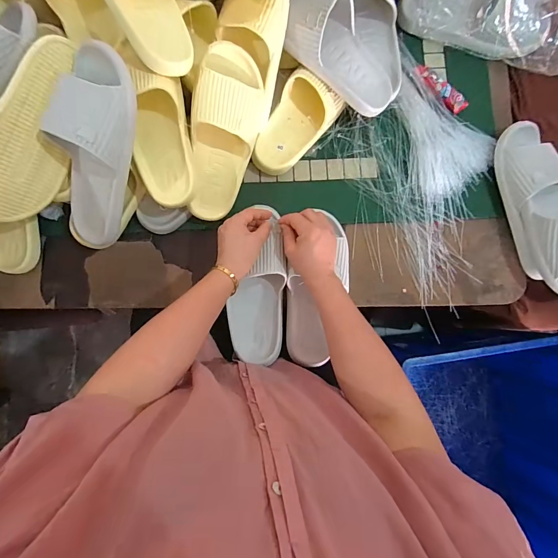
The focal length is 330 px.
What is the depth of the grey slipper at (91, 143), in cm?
46.2
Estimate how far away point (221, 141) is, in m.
0.484
